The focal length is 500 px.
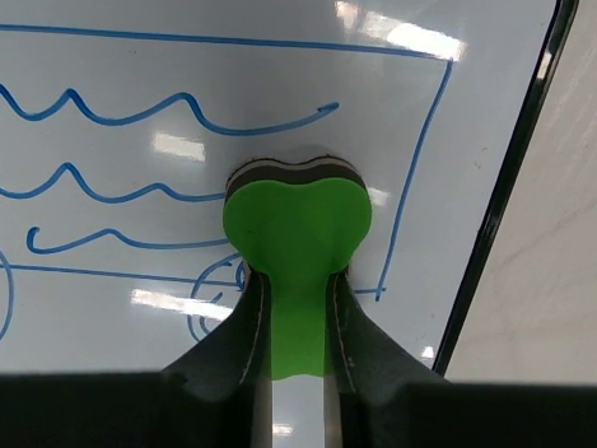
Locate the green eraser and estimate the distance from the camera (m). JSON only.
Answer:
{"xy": [298, 214], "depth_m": 0.133}

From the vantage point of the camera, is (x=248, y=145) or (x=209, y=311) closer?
(x=248, y=145)

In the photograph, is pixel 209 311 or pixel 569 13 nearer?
pixel 569 13

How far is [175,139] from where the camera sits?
13.9 centimetres

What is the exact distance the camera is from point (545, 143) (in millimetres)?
149

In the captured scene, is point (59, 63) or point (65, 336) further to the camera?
point (65, 336)

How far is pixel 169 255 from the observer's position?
0.520 feet

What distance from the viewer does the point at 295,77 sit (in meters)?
0.132

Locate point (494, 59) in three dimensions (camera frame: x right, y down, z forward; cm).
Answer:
(5.4, -4.5, 13.5)

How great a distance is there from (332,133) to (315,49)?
2.3cm

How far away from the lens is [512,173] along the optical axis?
0.502 ft

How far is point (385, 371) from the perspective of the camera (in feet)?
0.267

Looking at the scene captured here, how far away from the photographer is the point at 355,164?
14.6 centimetres

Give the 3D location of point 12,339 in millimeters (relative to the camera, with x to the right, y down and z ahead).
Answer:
(-99, 40, 172)

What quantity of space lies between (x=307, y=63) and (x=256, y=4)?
1.9cm

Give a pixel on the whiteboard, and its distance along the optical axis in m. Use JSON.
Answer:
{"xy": [89, 18], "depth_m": 0.123}

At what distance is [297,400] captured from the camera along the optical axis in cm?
19.7

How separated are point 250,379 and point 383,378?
21 mm

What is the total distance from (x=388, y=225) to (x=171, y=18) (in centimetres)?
8.7
